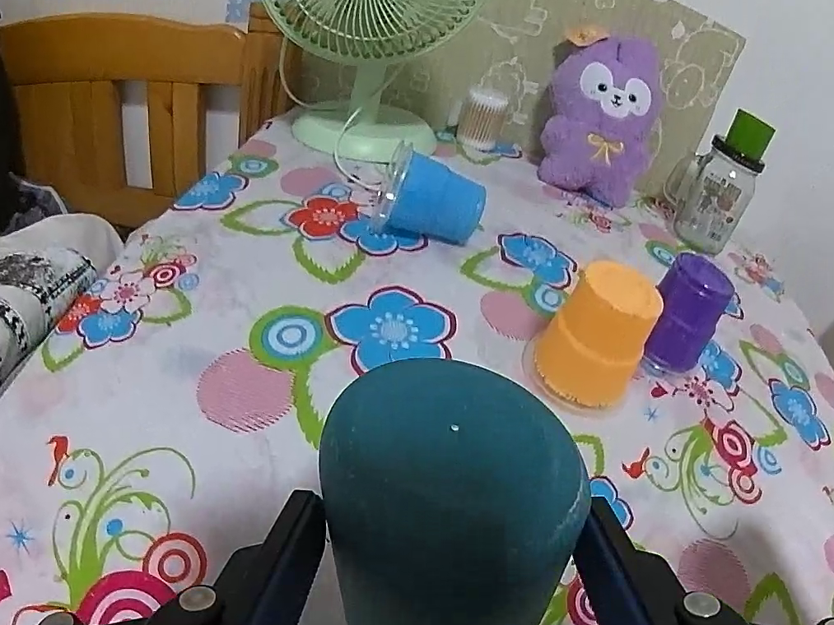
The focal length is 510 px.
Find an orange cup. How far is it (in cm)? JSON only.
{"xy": [597, 335], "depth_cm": 28.3}
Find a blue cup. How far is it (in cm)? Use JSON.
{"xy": [432, 199], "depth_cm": 38.2}
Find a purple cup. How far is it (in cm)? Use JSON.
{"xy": [691, 314], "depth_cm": 33.7}
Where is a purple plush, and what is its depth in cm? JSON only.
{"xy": [605, 117], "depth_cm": 51.7}
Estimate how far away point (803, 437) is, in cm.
36.2
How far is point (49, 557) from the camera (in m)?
0.17
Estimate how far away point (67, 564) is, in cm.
17.1
